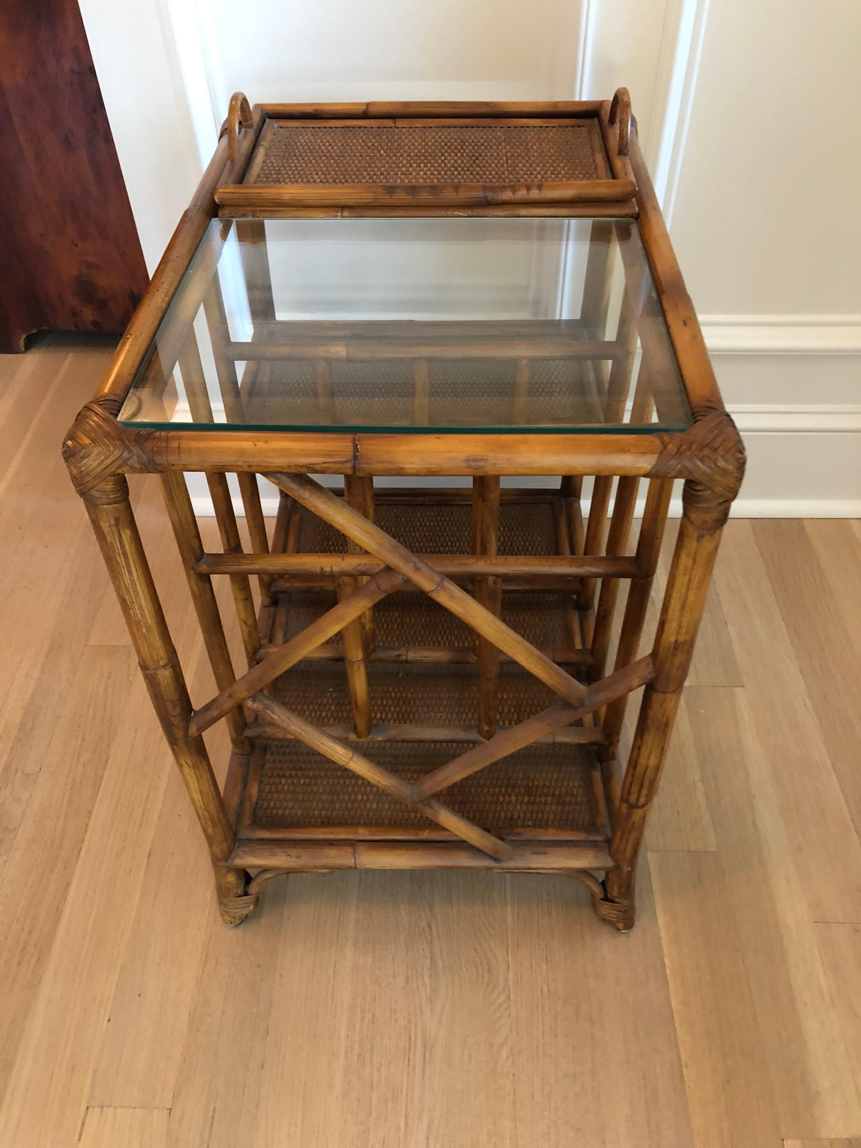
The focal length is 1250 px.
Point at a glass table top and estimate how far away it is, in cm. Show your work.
Location: (413, 332)
Opposite edges: (156, 336), (661, 327)
Span in pixels = sqrt((661 - 156)^2 + (336 - 327)^2) = 505 px
Real span: about 38.6 cm
Depth = focal length * real span / span in pixels = 1250 * 38.6 / 505 = 95.5 cm
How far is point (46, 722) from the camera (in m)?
1.36
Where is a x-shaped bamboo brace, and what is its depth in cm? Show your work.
Location: (458, 608)
Opposite edges: (313, 622), (541, 736)
Span in pixels = sqrt((541 - 313)^2 + (736 - 622)^2) = 255 px
Real span: about 19.4 cm
Depth = focal length * real span / span in pixels = 1250 * 19.4 / 255 = 95.1 cm
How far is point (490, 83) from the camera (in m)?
1.30
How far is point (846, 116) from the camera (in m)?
1.29
